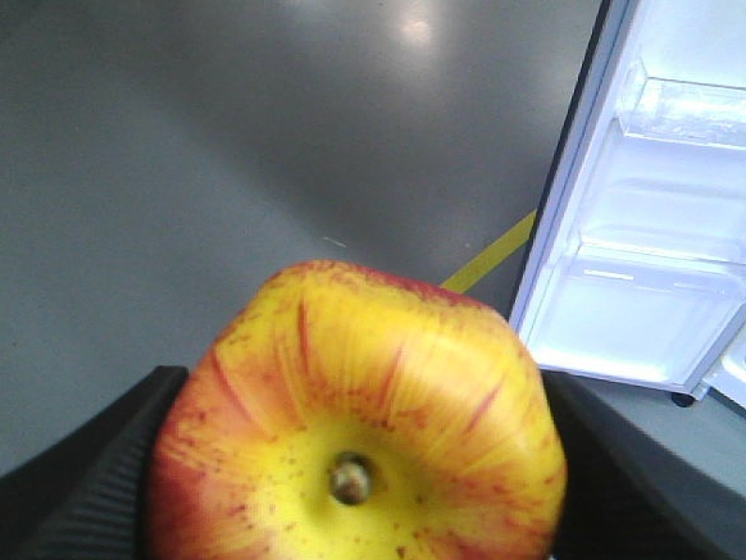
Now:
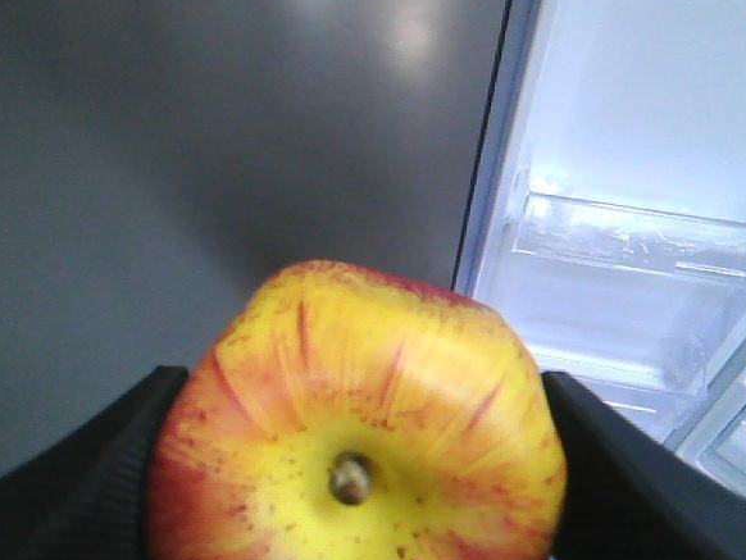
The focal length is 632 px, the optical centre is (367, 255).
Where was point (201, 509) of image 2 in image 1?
moved
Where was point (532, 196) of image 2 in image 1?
[650, 81]
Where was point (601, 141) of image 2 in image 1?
[700, 40]
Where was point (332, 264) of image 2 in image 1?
moved
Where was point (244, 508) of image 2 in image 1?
moved
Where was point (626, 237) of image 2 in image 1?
[721, 119]
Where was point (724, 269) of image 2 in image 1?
out of view
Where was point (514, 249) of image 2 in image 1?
[625, 134]
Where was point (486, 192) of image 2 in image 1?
[594, 93]
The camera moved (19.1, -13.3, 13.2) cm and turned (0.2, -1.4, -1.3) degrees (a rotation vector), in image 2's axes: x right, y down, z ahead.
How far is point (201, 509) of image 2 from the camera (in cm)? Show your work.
Match in image 1: it moved, so can't triangulate
Depth by eye: about 9.0 cm
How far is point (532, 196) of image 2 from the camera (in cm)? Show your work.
Match in image 1: (650, 81)
Lens distortion: small
Corrected for the turn = (650, 81) rotated by (-0.2, 1.4, 1.3) degrees = (672, 88)
Shift in x = 672 - 532 = 140 px
Pixels from centre = 672 - 367 = 305 px
Depth = (focal length * move right - pixels from centre * move ahead) / shift = (632 * 19.1 - 305 * 13.2) / 140 = (12071.2 - 4026) / 140 = 8045.2 / 140 = 57.5 cm
